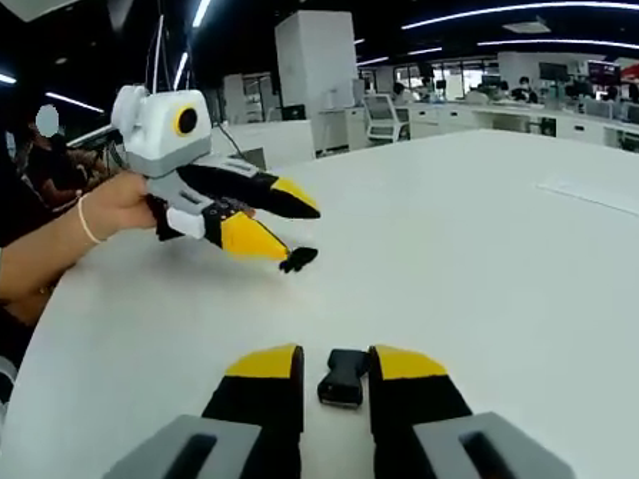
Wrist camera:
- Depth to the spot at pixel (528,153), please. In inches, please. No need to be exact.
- 20 in.
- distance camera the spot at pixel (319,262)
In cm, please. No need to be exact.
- 26 cm.
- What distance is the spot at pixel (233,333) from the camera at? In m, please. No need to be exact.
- 0.19 m.
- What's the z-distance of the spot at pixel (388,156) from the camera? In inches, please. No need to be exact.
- 23 in.
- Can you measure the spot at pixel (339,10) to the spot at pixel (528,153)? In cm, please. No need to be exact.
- 513 cm.
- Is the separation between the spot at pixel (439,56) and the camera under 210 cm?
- Nope.
